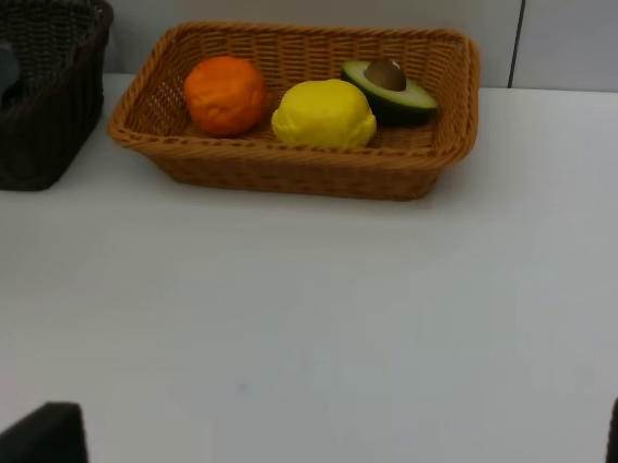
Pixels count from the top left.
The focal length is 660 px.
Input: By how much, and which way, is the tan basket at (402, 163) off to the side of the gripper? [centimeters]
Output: Estimate: 5.1 cm right.
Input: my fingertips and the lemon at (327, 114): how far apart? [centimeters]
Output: roughly 43.8 cm
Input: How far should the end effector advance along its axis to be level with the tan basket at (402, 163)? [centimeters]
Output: About 38.1 cm, forward only.
